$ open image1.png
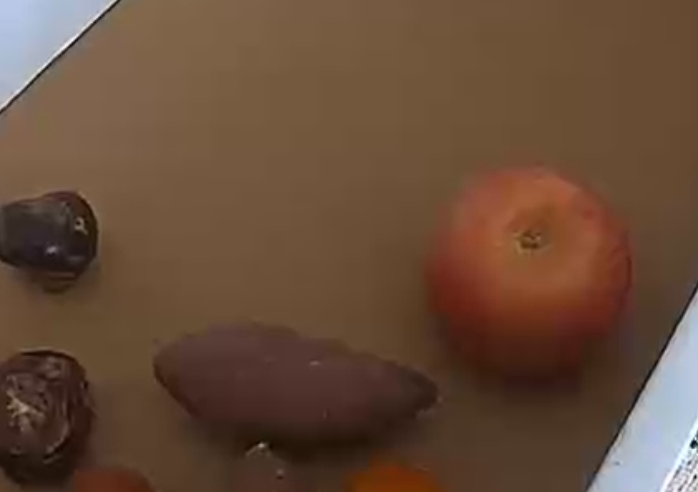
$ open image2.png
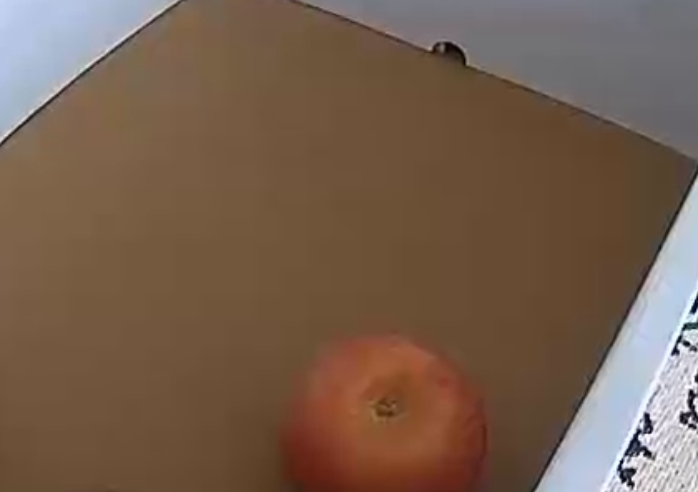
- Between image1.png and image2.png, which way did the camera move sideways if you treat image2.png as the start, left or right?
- left
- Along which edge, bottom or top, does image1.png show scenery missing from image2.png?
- bottom
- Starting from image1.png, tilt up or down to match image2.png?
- up
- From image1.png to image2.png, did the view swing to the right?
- yes
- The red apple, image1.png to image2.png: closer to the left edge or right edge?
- left edge
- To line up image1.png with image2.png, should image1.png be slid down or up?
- down
